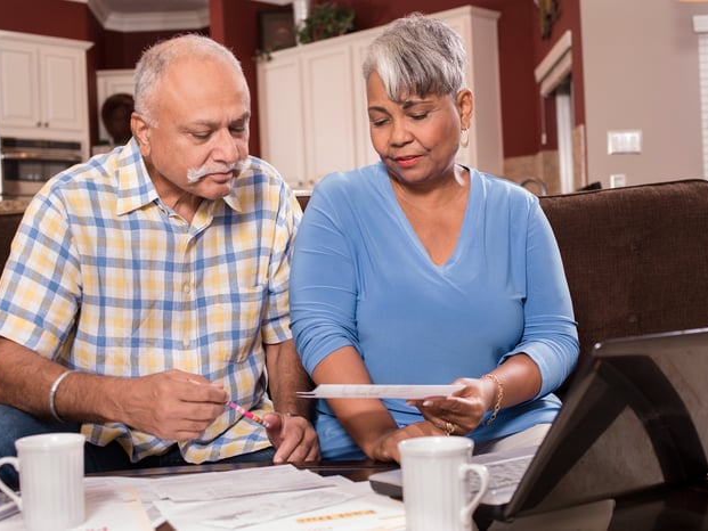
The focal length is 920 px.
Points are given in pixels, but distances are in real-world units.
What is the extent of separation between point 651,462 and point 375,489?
1.01 ft

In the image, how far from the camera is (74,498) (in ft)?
3.10

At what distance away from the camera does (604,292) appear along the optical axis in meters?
2.01

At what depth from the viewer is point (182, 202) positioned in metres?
1.67

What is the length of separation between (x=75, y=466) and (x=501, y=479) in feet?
1.46

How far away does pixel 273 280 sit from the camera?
1.71 m

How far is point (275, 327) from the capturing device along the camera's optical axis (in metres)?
1.74

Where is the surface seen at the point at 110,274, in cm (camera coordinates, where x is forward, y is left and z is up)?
(160, 42, -1)

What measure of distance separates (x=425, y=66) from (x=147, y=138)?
1.70 feet

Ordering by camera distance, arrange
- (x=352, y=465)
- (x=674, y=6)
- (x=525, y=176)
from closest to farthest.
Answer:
(x=352, y=465)
(x=674, y=6)
(x=525, y=176)

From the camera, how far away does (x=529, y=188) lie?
687 cm

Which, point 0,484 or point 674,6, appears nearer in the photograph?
point 0,484

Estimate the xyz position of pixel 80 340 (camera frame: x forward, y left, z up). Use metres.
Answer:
(1.60, 0.47, -0.13)

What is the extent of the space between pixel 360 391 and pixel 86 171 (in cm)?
85

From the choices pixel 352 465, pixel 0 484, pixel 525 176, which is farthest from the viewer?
pixel 525 176

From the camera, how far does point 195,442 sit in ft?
5.28

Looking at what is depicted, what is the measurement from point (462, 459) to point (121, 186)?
3.19 ft

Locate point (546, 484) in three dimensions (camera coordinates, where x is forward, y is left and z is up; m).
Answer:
(0.89, -0.19, -0.21)

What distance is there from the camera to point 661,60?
4998 mm

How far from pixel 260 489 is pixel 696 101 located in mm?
4540

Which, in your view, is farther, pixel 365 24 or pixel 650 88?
pixel 365 24

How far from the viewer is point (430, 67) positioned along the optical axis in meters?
1.49

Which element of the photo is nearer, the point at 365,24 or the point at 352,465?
the point at 352,465
